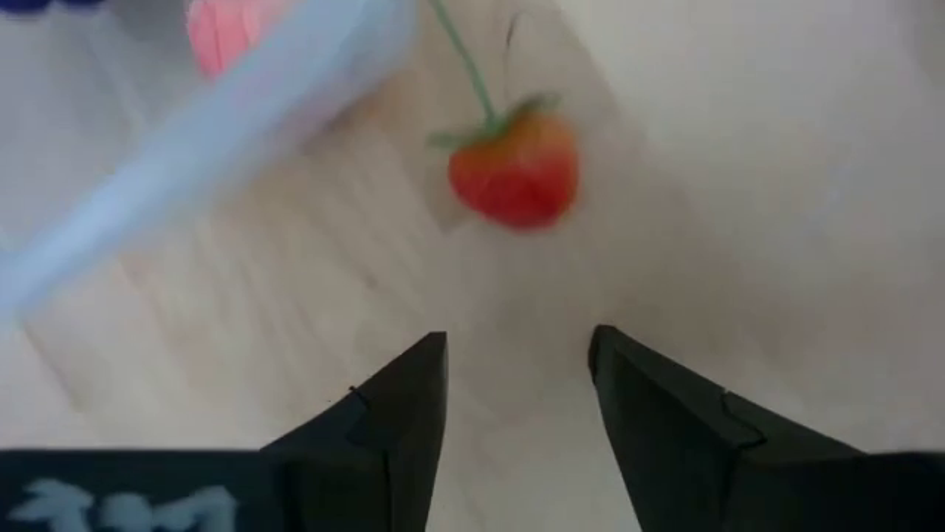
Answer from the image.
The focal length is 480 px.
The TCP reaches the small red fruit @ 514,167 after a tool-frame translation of 0.1 inches left, 1.7 inches up and 0.5 inches back.
